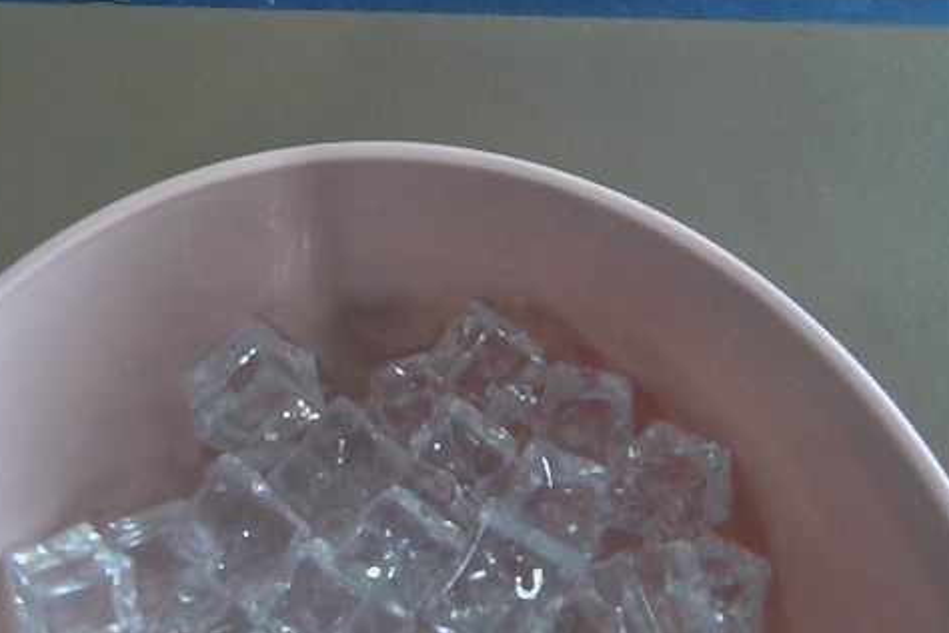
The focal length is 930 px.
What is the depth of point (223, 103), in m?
0.276
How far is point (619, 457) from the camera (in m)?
0.198
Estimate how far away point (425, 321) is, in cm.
21.3
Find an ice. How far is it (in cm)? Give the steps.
Location: (73, 589)
Opposite edges: (18, 618), (135, 589)
Apparent size = sqrt((135 - 18)**2 + (618 - 589)**2) = 121 px
True size ~ 2.5 cm
Depth = focal length * true size / apparent size = 930 * 2.5 / 121 = 19.2 cm
